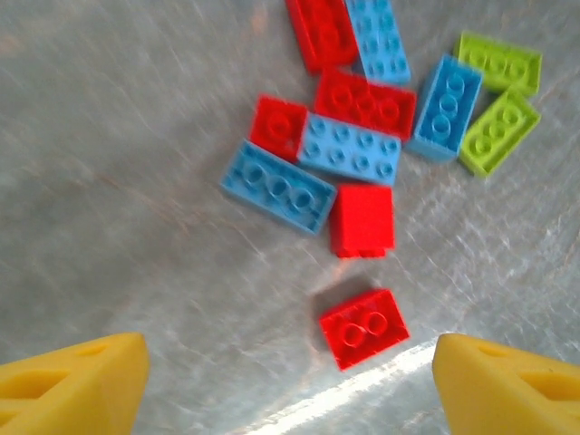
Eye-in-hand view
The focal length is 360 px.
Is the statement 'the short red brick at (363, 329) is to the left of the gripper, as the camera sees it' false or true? false
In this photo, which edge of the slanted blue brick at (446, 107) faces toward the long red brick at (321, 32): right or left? left
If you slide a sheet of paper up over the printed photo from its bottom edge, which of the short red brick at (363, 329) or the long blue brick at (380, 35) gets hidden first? the short red brick
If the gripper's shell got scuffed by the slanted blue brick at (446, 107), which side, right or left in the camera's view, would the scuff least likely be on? left
